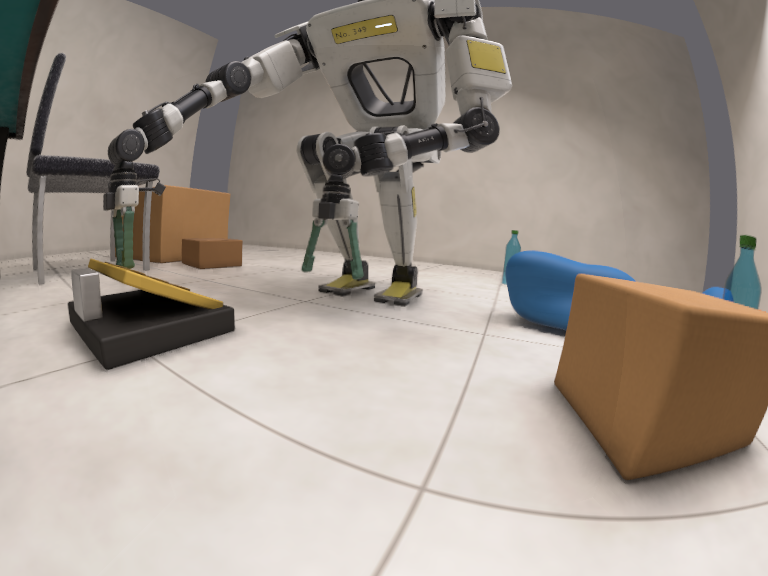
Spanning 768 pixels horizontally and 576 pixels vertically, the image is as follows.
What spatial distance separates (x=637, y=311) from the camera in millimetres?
239

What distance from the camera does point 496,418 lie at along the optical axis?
13.32 inches

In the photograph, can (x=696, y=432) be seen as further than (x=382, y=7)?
No

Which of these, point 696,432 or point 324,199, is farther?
point 324,199

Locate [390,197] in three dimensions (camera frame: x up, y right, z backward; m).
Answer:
(0.244, 0.018, -0.810)

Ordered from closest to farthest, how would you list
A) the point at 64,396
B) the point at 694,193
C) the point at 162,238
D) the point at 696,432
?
the point at 696,432 < the point at 64,396 < the point at 162,238 < the point at 694,193

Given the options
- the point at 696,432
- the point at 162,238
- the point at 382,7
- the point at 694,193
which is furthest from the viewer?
the point at 694,193

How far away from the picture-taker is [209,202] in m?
1.705

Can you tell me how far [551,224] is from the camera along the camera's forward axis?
215.8 centimetres

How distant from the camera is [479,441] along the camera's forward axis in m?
0.293

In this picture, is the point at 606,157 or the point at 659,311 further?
the point at 606,157

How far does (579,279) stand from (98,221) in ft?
11.021

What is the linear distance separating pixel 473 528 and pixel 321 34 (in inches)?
46.05

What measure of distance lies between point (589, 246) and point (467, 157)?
123.0 centimetres

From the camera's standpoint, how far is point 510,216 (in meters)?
2.282

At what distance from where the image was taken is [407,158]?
0.660 metres

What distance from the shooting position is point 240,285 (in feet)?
3.335

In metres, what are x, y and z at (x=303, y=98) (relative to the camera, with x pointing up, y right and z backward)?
(2.086, -0.886, -2.890)

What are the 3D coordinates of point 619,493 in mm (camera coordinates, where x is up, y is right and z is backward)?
(-193, 221, -184)

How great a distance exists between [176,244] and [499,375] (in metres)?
1.775

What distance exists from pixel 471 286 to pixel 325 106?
2541 millimetres

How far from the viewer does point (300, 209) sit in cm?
305.8

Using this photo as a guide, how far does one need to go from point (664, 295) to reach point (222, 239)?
168.3 centimetres
